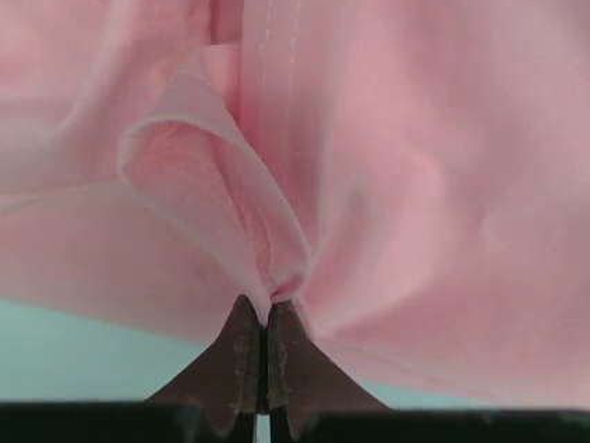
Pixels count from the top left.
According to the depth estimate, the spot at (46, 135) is 0.182 meters from the camera.
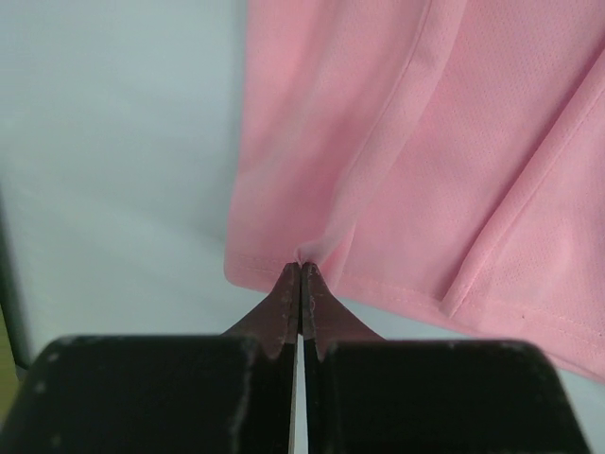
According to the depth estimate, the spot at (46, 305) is 0.311 meters from the camera.
